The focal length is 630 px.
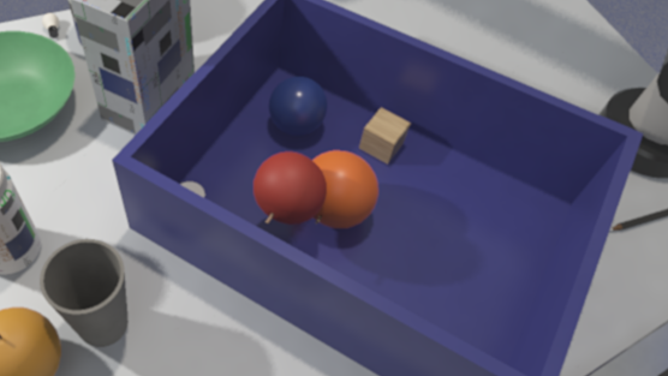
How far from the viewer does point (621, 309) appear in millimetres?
669

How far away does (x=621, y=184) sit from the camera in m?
0.60

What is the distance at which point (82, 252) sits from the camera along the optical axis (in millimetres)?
521

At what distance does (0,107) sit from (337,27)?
1.322 feet

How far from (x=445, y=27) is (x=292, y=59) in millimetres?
235

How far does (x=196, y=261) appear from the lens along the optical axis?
2.007 ft

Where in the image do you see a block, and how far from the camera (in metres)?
[383,135], 0.703 metres

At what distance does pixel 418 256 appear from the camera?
666 mm

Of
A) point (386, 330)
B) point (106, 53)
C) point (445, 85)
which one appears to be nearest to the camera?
point (386, 330)

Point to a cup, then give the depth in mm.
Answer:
(87, 286), 559 mm

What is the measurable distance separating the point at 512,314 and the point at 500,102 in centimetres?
21.4

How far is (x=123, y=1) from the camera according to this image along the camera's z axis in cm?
57.2

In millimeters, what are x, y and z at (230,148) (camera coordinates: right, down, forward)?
(-120, -45, 711)

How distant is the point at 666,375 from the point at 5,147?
70.9 cm

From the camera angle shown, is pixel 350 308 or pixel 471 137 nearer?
pixel 350 308

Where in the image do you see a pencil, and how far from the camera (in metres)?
(645, 219), 0.727 metres

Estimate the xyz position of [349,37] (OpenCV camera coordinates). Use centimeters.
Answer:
(1.5, -16.7, 70.6)

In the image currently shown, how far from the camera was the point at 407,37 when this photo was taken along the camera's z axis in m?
0.68

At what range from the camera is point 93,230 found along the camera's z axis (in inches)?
24.84

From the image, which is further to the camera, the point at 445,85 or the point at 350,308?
the point at 445,85
